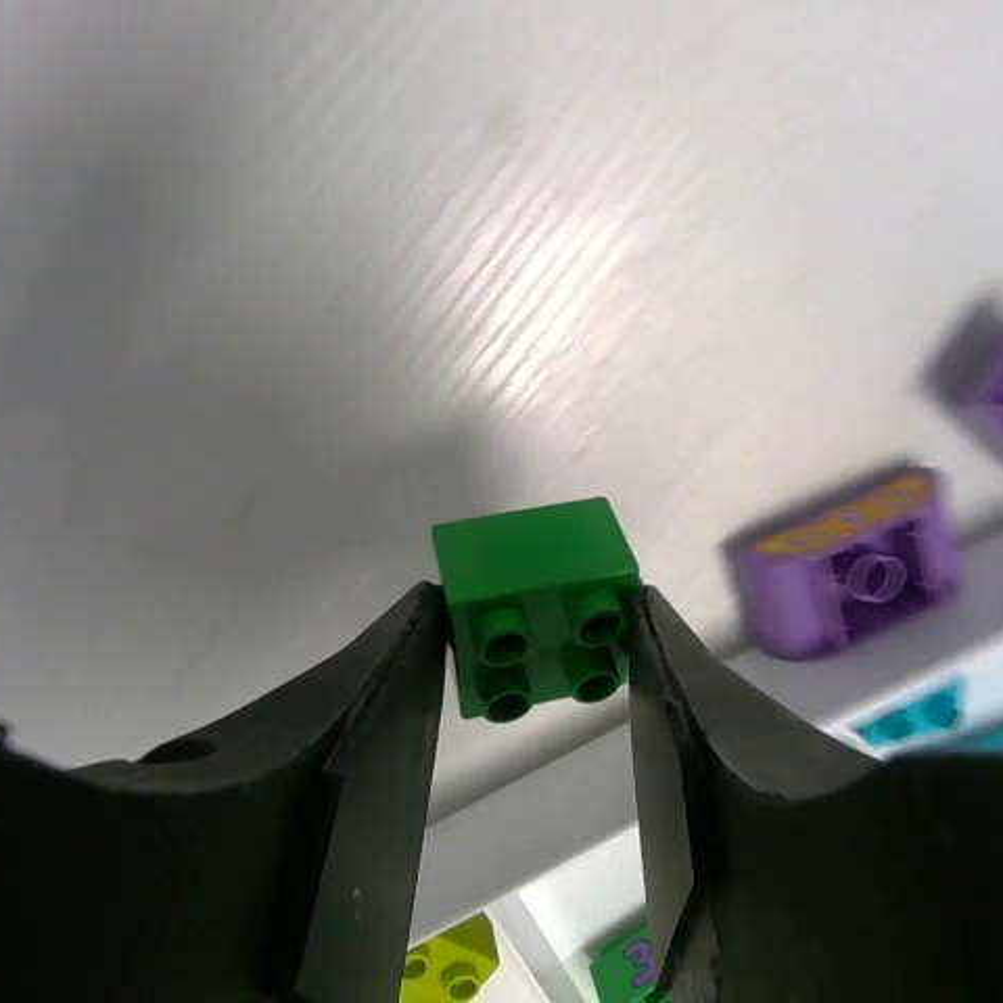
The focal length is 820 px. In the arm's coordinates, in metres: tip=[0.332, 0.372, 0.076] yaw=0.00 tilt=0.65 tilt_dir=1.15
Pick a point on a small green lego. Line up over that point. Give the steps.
Small green lego: at (535, 607)
Going straight down, the gripper lands at: (538, 604)
Gap right in the image: about -0.004 m
Gap up in the image: about 0.004 m
Image right, in the arm's axes = (cos(yaw), sin(yaw)) = (cos(0.00), sin(0.00)) = (1.000, 0.000)
Image up, in the arm's axes = (-sin(yaw), cos(yaw)) = (0.000, 1.000)
Move = gap right * image right + gap up * image up = -0.004 * (1.000, 0.000) + 0.004 * (0.000, 1.000) = (-0.004, 0.004) m
Target = tip + move = (0.332, 0.372) + (-0.004, 0.004) = (0.328, 0.376) m
Distance to move = sqrt((-0.004)^2 + 0.004^2) = 0.006 m
Already lined up (within 0.02 m)? 0.006 < 0.02, so yes
